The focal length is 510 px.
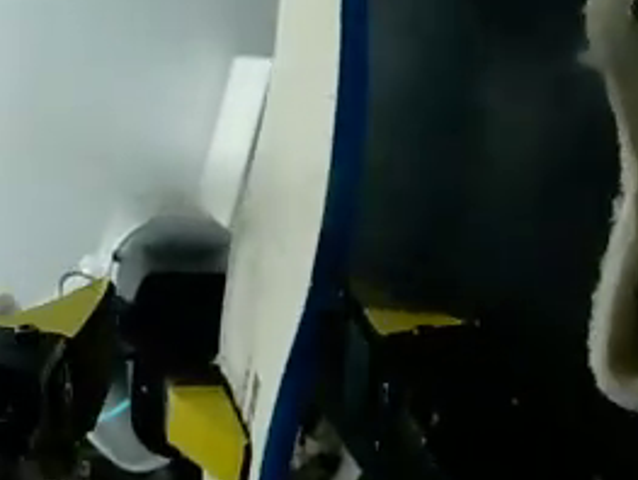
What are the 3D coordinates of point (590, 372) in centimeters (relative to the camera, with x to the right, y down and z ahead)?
(13.1, 7.1, 21.8)

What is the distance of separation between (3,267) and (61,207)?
29.9 cm

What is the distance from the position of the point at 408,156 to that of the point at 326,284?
0.967ft

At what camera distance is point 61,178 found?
55.51 inches

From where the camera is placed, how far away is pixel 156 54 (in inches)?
54.69

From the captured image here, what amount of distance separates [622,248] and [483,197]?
14.9cm

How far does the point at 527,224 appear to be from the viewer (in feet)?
0.89

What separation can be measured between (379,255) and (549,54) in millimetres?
200

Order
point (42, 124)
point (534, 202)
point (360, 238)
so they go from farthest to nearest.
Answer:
point (42, 124)
point (360, 238)
point (534, 202)

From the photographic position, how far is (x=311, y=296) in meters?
0.11

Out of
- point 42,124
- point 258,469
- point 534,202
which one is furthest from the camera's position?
point 42,124

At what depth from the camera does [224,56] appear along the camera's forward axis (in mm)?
1467

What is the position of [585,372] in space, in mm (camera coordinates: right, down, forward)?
(129, 71, 221)

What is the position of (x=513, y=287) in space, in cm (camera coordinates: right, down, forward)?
(10.9, 3.1, 27.5)

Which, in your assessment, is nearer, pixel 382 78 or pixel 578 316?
pixel 578 316

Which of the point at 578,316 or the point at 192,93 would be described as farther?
the point at 192,93

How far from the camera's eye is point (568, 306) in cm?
23.7

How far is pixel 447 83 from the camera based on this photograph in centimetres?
34.9

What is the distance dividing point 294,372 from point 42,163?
1.52 meters

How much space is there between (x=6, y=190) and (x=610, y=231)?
1580 mm

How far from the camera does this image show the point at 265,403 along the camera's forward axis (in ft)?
0.43

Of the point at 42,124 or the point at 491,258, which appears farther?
the point at 42,124

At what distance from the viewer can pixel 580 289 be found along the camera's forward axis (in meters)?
0.23
